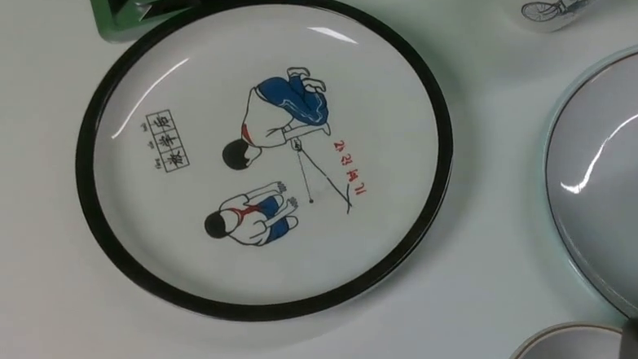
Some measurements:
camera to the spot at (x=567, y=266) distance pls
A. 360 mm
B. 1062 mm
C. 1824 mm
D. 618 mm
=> A
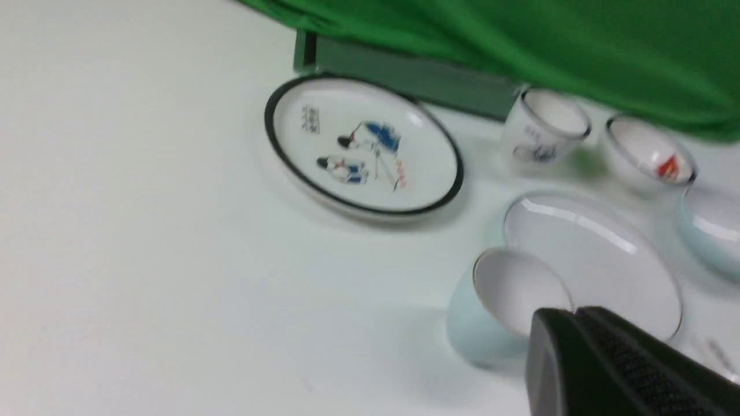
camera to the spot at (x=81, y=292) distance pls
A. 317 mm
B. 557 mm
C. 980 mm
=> A
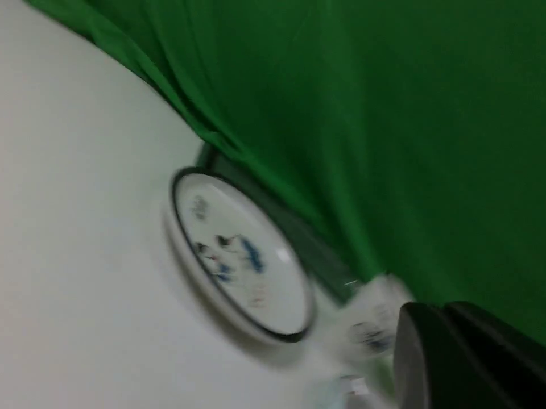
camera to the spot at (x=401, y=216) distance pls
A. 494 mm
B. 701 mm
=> B
